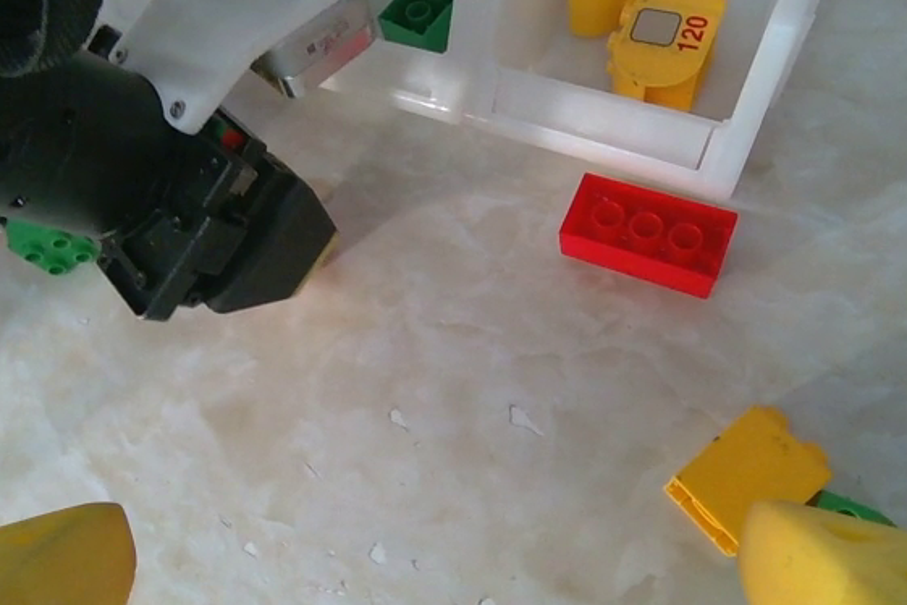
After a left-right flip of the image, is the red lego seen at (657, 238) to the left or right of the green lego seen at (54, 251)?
left
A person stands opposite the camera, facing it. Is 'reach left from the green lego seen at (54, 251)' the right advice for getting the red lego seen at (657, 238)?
yes
